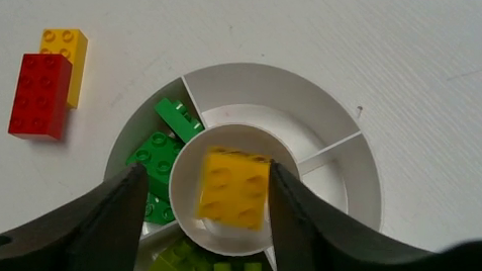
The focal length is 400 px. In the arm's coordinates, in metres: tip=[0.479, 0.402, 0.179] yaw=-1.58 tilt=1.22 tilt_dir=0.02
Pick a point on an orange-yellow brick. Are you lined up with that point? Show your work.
Orange-yellow brick: at (235, 175)
Spot straight below the gripper: (213, 186)
Error right in the picture ≈ 0.009 m
Error up in the picture ≈ 0.004 m
Picture right, in the arm's axes = (cos(yaw), sin(yaw)) = (cos(-1.58), sin(-1.58)) = (-0.009, -1.000)
Picture up, in the arm's axes = (-sin(yaw), cos(yaw)) = (1.000, -0.009)
Move = error right · picture right + error up · picture up = 0.009 · (-0.009, -1.000) + 0.004 · (1.000, -0.009) = (0.004, -0.009) m
Goal = tip + move = (0.479, 0.402) + (0.004, -0.009) = (0.483, 0.393) m
Distance to move = √(0.004² + (-0.009)²) = 0.010 m
Lined up (within 0.02 m)? 0.010 < 0.02, so yes
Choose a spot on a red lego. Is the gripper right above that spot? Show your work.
Red lego: at (37, 117)
Spot straight below the gripper: (213, 186)
Error right in the picture ≈ -0.137 m
Error up in the picture ≈ 0.065 m
Picture right, in the arm's axes = (cos(yaw), sin(yaw)) = (cos(-1.58), sin(-1.58)) = (-0.009, -1.000)
Picture up, in the arm's axes = (-sin(yaw), cos(yaw)) = (1.000, -0.009)
Move = error right · picture right + error up · picture up = -0.137 · (-0.009, -1.000) + 0.065 · (1.000, -0.009) = (0.066, 0.136) m
Goal = tip + move = (0.479, 0.402) + (0.066, 0.136) = (0.545, 0.538) m
Distance to move = √(0.066² + 0.136²) = 0.151 m
Lined up (within 0.02 m)? 0.151 ≥ 0.02, so no
